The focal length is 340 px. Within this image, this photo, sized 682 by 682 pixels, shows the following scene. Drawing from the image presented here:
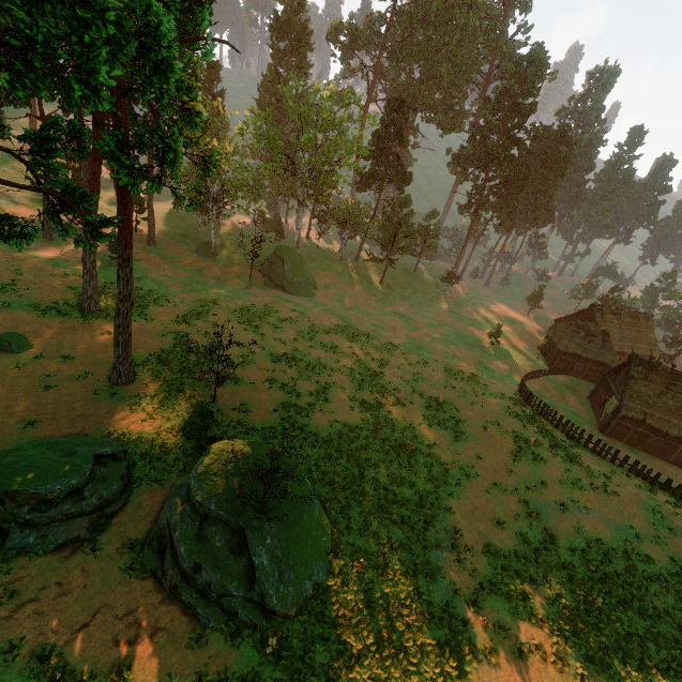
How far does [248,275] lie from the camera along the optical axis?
46413mm

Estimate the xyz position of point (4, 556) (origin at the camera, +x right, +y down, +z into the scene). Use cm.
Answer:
(-1226, 785, 1250)

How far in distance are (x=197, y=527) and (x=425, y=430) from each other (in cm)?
1756

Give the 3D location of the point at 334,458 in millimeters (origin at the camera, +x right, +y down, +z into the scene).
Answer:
(-392, 7203, 20908)

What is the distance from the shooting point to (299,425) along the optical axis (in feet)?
74.4

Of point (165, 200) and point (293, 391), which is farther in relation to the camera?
point (165, 200)

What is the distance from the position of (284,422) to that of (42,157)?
17169 mm

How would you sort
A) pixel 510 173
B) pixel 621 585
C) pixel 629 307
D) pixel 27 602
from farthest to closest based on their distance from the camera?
pixel 629 307, pixel 510 173, pixel 621 585, pixel 27 602

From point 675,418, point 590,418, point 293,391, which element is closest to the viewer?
point 293,391

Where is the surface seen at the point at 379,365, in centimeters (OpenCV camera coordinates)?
(376, 242, 3336)

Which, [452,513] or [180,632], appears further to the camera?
[452,513]

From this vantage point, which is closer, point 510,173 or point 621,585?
point 621,585

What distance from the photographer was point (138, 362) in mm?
24348

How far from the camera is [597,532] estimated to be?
20.0 metres

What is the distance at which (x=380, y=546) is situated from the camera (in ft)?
55.0

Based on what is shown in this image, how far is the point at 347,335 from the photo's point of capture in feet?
124

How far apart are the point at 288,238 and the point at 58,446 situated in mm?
52196

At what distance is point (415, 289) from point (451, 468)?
40.4 meters

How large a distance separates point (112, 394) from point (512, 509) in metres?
25.3

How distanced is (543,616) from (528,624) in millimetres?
968

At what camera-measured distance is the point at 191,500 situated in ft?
45.0

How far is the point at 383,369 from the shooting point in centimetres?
3293

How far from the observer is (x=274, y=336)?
32917 mm
